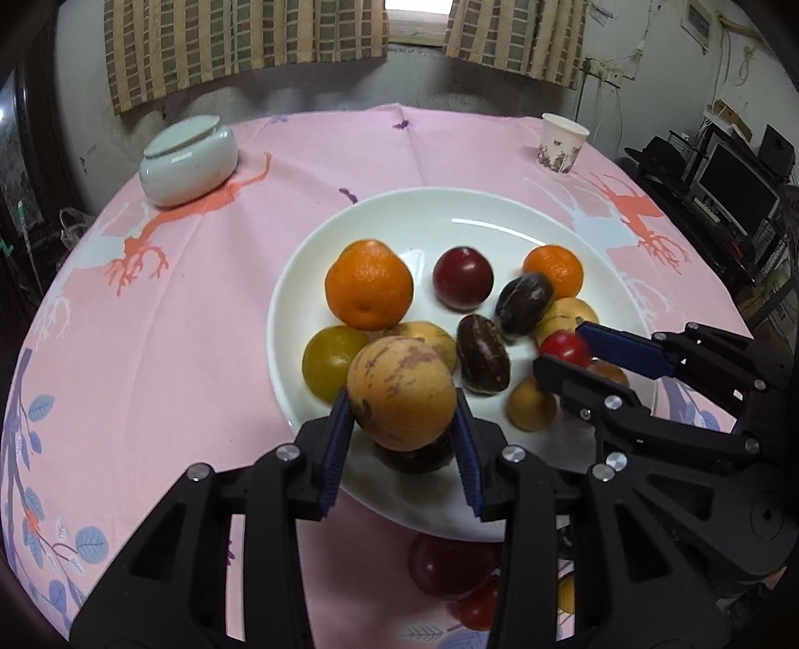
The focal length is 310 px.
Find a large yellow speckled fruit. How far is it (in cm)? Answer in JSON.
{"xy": [400, 391], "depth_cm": 9.1}
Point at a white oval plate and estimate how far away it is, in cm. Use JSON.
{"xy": [423, 221], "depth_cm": 24.3}
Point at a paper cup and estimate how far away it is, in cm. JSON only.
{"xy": [564, 136], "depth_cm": 31.5}
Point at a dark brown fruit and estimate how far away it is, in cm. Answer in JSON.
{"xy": [481, 348], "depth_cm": 14.5}
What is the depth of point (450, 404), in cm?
9.9
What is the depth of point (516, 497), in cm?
6.1
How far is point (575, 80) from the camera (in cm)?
65.0
